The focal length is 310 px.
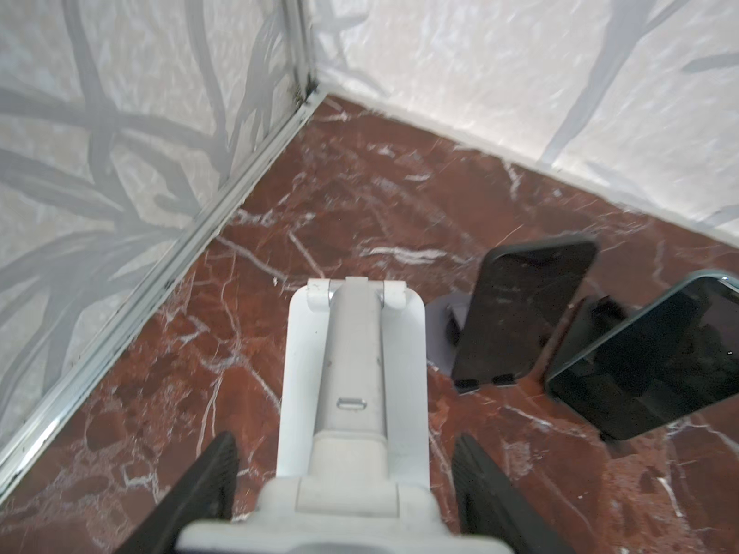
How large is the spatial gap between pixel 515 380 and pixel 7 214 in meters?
0.46

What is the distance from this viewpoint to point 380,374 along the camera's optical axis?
0.342 feet

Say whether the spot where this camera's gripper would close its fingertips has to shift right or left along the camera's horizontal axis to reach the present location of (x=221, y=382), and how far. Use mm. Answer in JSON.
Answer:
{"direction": "left", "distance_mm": 141}

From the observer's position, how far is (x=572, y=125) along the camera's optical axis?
407mm

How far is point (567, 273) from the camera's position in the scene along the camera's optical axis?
208 mm

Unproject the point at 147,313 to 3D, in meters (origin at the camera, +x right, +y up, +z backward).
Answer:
(-0.247, -0.037, -0.328)

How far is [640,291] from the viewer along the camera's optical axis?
14.28 inches

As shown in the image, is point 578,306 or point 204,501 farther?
point 578,306

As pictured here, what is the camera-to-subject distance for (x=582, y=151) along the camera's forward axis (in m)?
0.42

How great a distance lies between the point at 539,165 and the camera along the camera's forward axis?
443mm

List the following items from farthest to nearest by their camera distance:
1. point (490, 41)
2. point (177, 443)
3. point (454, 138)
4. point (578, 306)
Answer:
1. point (454, 138)
2. point (490, 41)
3. point (578, 306)
4. point (177, 443)

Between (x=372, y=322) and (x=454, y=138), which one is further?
(x=454, y=138)

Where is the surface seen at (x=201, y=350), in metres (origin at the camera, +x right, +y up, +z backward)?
(-0.176, -0.072, -0.313)

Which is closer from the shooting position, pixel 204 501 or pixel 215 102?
pixel 204 501

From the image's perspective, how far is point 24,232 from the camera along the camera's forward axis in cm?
26.0

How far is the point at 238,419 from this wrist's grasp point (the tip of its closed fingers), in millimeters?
241

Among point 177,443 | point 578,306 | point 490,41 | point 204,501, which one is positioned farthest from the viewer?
point 490,41

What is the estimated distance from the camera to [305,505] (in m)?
0.07

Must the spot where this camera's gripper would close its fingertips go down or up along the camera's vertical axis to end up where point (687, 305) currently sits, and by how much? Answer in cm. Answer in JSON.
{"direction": "up", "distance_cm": 3.4}

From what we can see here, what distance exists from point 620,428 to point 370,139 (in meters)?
0.40

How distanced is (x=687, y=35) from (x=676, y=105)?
6.5 centimetres

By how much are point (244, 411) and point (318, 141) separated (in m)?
0.34

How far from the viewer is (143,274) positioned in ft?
1.28

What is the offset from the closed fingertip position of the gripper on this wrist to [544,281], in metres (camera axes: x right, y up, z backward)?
(0.120, 0.048, -0.115)

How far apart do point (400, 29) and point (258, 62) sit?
19.8 cm

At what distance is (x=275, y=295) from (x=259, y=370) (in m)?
0.08

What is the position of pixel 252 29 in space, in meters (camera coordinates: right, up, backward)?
(-0.154, 0.304, -0.398)
